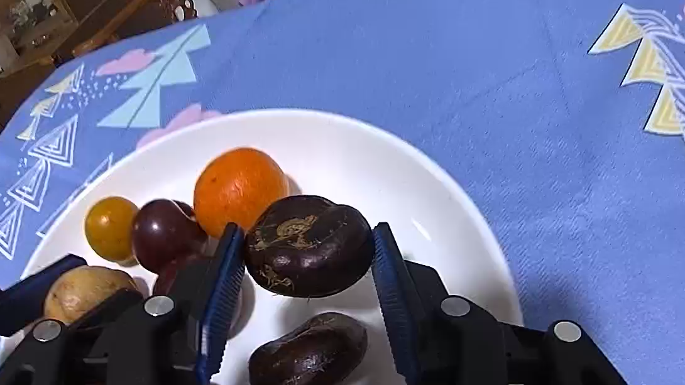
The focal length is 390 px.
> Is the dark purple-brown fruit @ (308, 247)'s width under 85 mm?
Yes
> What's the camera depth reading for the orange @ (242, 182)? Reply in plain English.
Roughly 171 mm.
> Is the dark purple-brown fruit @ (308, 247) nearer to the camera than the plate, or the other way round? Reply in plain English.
It looks like the dark purple-brown fruit is nearer.
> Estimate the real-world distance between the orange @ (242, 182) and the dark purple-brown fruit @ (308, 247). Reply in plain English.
About 71 mm.
